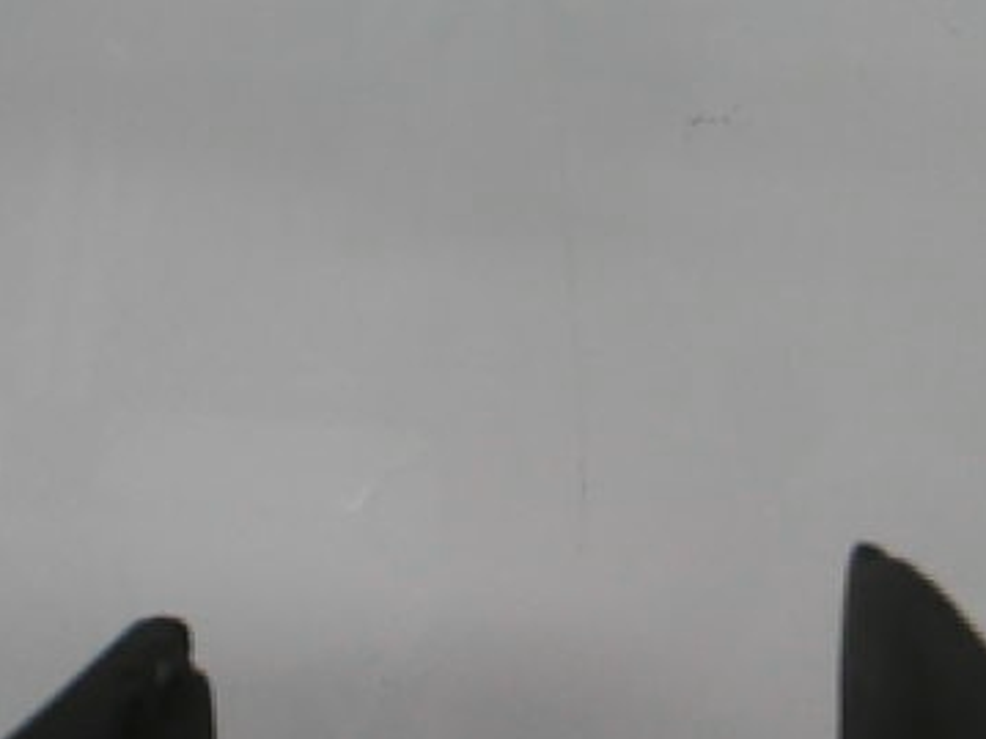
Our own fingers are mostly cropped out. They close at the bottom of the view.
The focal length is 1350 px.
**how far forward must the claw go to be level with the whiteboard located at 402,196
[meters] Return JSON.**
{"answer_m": 0.197}

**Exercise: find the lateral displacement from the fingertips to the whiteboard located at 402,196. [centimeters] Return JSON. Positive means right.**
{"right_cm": -2.8}

